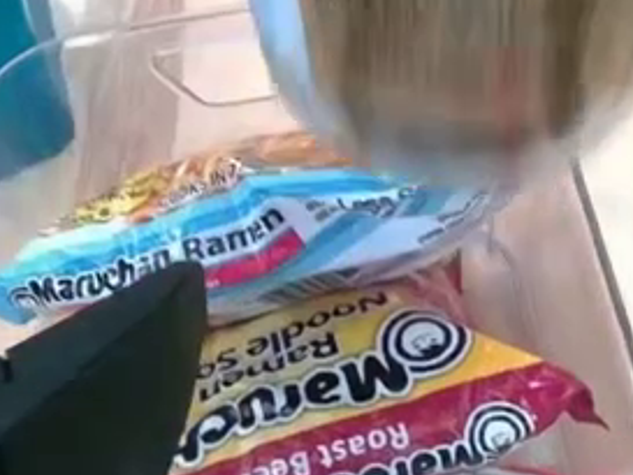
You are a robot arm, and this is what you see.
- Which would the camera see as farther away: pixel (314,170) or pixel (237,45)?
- Pixel (237,45)
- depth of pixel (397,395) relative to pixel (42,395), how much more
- Approximately 10.5 cm
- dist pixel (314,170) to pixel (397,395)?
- Approximately 5.5 cm
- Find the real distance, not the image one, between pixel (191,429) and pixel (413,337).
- Approximately 5.7 cm
